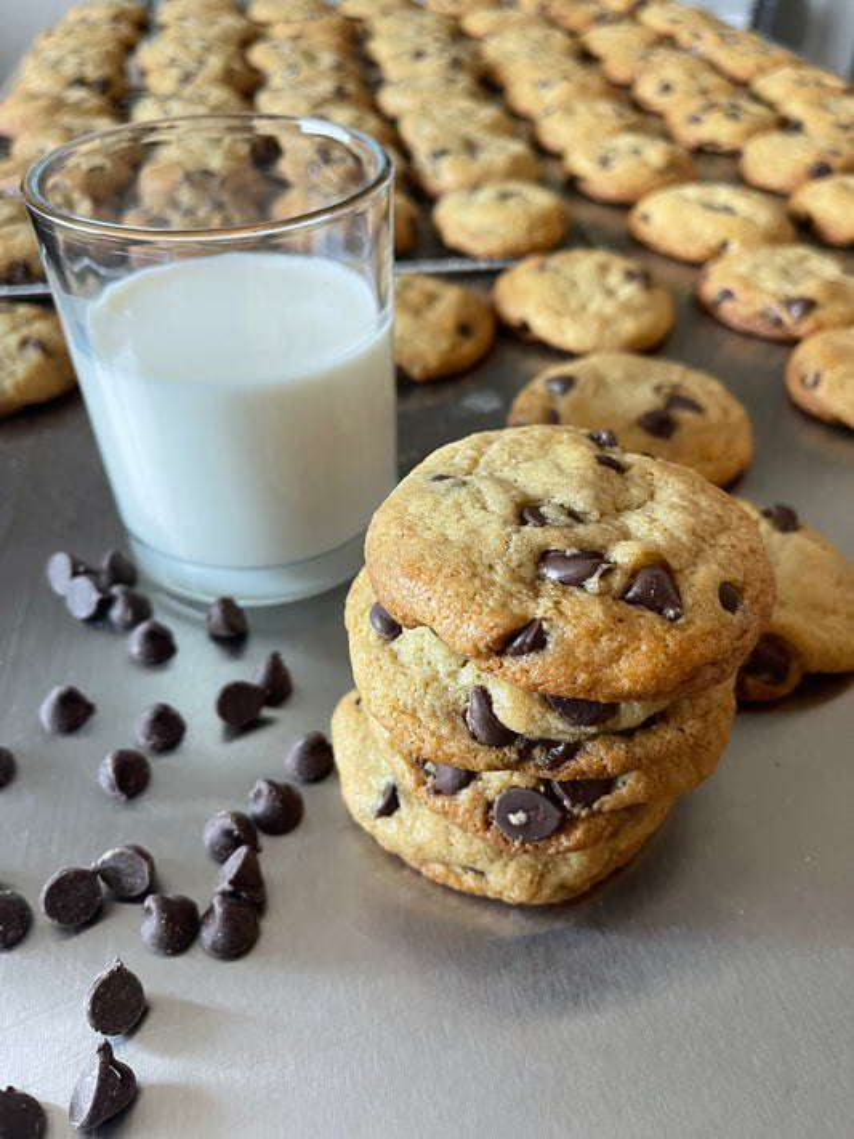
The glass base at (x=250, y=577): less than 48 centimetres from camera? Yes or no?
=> yes
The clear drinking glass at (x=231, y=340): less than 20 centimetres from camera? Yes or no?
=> no
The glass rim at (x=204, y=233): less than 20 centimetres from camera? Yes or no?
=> no
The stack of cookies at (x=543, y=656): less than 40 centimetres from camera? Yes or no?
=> yes
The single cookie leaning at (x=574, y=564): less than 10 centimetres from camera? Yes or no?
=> no
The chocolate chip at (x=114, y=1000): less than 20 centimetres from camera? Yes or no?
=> no
